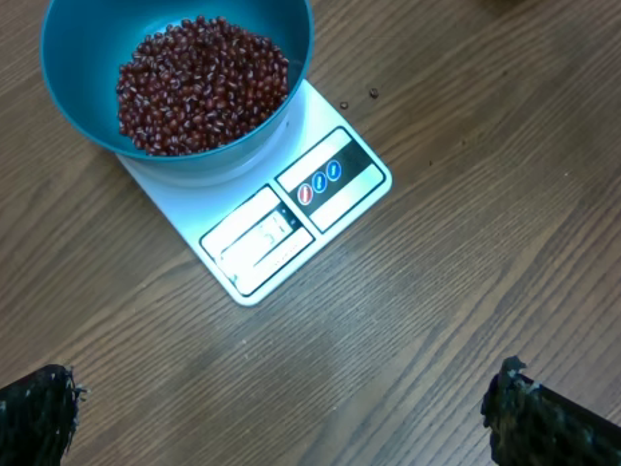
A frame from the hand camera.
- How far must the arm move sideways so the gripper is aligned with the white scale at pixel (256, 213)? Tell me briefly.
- Roughly 23 millimetres to the left.
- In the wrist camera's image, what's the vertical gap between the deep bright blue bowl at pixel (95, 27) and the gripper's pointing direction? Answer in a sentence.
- Nudge it 71 millimetres up.
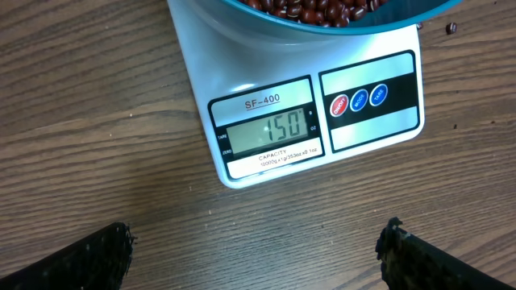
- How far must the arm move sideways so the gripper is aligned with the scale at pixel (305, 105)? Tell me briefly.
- Roughly 31 millimetres to the right.
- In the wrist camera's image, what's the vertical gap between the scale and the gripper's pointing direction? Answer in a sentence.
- Nudge it 20 millimetres up.
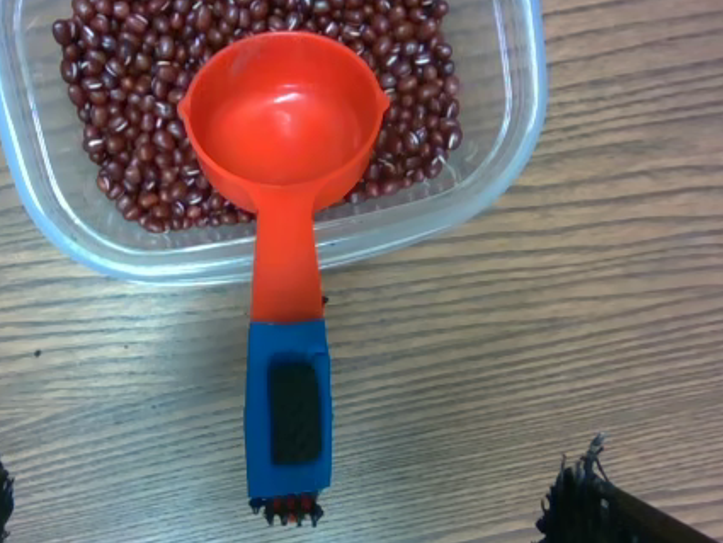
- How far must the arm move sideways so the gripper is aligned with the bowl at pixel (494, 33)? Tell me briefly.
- Roughly 65 millimetres to the right.
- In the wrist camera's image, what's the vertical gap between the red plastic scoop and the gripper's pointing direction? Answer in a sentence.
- Nudge it 48 millimetres up.
